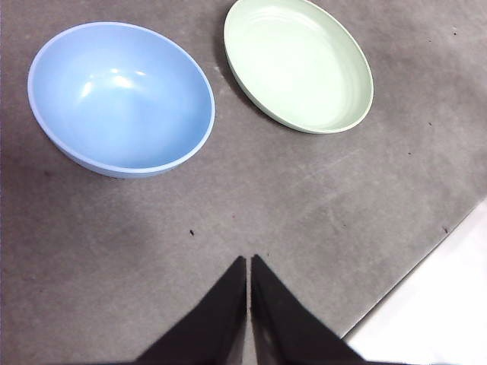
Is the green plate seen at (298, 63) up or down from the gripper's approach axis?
up
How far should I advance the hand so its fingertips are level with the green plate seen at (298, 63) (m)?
0.356 m
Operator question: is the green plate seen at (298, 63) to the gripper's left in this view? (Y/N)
N
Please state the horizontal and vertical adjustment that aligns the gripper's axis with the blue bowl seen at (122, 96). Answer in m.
left: 0.116 m, up: 0.035 m
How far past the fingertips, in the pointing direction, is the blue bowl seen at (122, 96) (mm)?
218 mm
